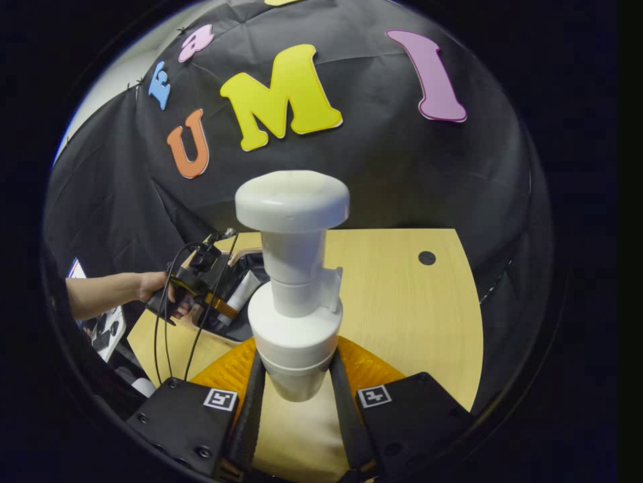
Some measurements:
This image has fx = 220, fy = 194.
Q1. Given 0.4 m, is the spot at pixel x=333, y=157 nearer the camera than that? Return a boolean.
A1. False

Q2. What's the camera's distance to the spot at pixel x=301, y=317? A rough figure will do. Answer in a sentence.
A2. In this image, the depth of the spot at pixel x=301, y=317 is roughly 0.09 m.

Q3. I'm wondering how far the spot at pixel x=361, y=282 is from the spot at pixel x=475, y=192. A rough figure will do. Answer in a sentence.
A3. The distance from the spot at pixel x=475, y=192 to the spot at pixel x=361, y=282 is 0.49 m.

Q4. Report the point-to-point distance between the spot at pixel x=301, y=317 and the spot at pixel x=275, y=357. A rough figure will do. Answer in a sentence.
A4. Measured in 3D, the distance from the spot at pixel x=301, y=317 to the spot at pixel x=275, y=357 is 0.03 m.

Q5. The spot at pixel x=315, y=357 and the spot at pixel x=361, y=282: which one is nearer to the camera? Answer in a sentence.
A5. Of the spot at pixel x=315, y=357 and the spot at pixel x=361, y=282, the shallower in depth is the spot at pixel x=315, y=357.

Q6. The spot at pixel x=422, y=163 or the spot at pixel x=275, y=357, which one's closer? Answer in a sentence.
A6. Comparing the spot at pixel x=275, y=357 with the spot at pixel x=422, y=163, the nearer to the camera is the spot at pixel x=275, y=357.

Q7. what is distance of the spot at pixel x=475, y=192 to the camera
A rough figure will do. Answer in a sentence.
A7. The spot at pixel x=475, y=192 sits 0.56 m from the camera.

